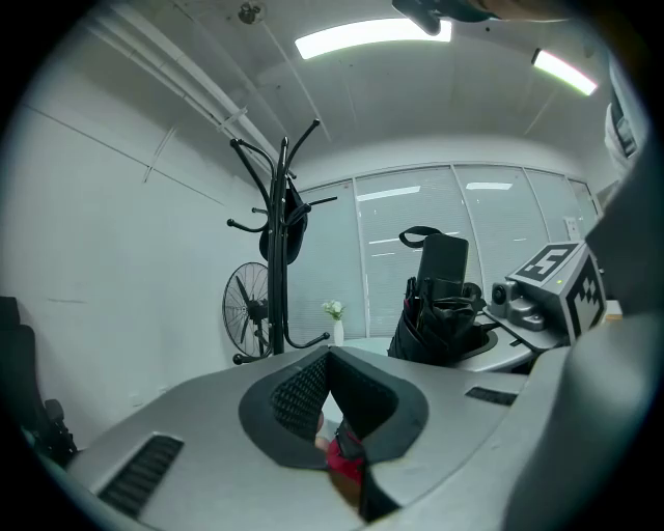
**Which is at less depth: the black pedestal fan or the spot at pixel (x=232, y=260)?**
black pedestal fan

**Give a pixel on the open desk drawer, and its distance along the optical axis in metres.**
not in this picture

